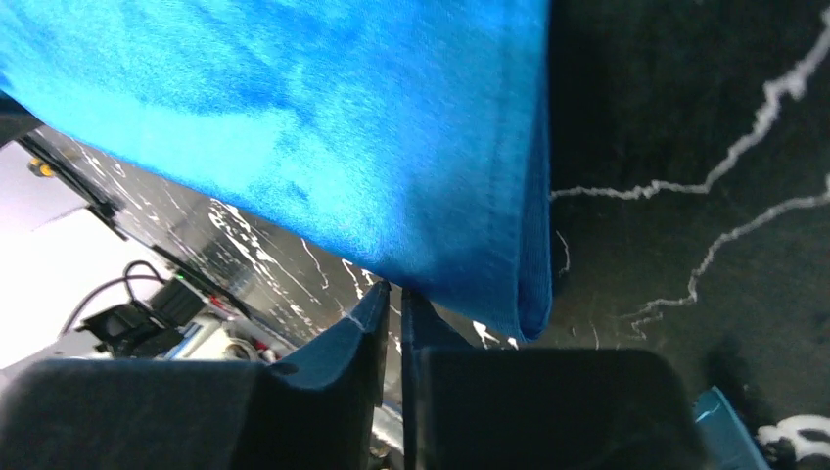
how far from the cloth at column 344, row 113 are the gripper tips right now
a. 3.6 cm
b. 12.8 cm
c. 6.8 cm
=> c. 6.8 cm
